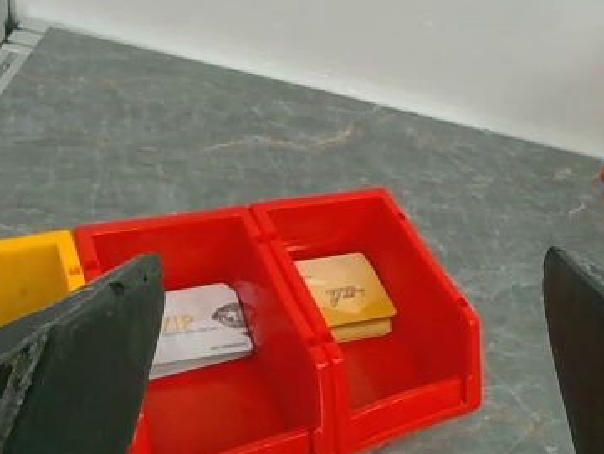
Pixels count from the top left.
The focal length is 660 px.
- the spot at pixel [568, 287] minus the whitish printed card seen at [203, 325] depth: -342 mm.
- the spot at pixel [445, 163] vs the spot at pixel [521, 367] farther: The spot at pixel [445, 163].
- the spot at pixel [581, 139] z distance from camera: 823 mm.
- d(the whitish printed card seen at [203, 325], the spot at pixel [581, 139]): 587 mm.
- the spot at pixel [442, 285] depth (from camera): 474 mm.
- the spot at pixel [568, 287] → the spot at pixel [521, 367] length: 439 mm.
